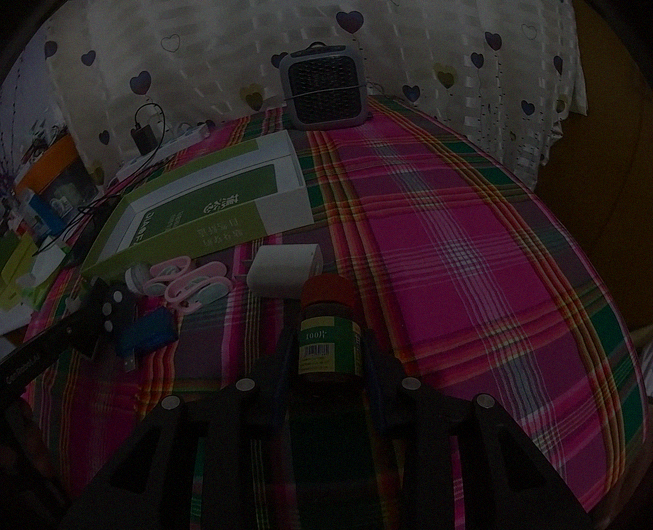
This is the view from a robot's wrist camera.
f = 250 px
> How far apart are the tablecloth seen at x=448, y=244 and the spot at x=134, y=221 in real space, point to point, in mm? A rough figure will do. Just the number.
359
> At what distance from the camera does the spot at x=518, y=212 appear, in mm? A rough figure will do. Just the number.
171
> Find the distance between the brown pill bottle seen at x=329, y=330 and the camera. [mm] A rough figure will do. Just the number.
102
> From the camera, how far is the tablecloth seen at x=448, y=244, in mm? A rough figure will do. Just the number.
161
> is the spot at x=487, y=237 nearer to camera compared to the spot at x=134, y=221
yes
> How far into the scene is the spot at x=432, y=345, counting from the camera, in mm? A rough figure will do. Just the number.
119
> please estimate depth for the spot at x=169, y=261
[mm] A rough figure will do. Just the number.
169
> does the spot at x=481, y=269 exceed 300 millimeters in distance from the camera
no
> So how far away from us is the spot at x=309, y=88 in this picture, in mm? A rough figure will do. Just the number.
275
